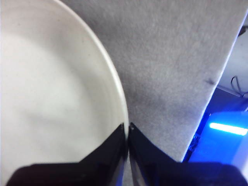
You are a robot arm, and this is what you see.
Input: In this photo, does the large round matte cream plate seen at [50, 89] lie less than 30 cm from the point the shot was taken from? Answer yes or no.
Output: yes
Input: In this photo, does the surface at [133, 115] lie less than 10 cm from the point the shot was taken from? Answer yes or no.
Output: no
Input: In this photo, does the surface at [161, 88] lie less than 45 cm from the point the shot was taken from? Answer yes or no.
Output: yes
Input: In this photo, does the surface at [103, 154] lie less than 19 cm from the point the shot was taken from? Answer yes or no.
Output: yes
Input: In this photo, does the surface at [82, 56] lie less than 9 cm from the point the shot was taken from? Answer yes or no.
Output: no
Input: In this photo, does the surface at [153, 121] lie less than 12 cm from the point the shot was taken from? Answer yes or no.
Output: no
